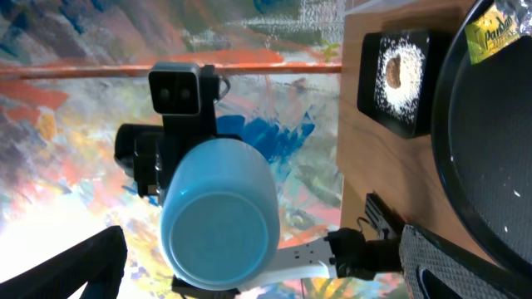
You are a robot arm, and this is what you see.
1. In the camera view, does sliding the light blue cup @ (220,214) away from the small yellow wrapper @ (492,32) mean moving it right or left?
left
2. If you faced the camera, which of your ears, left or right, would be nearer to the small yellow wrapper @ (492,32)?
left
